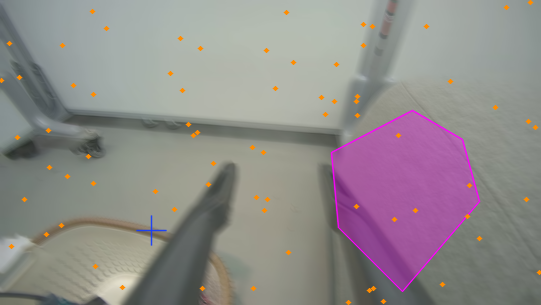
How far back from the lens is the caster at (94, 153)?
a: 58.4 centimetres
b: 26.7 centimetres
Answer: a
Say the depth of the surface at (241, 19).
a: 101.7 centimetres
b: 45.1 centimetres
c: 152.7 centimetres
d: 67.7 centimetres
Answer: b
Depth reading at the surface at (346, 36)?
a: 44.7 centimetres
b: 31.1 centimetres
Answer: a
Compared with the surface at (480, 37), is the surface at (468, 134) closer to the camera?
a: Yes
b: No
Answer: a
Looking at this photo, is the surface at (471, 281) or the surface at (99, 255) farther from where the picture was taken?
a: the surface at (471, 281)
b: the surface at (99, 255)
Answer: b
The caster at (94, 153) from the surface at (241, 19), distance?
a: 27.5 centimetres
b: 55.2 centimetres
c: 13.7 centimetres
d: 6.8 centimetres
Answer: b
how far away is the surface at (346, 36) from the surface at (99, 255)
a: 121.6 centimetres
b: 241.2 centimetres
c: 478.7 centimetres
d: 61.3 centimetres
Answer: d
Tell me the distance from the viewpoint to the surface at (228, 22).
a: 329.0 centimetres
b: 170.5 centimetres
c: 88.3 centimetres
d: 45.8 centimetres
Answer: d
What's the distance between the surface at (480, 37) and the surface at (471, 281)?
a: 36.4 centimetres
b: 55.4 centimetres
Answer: b
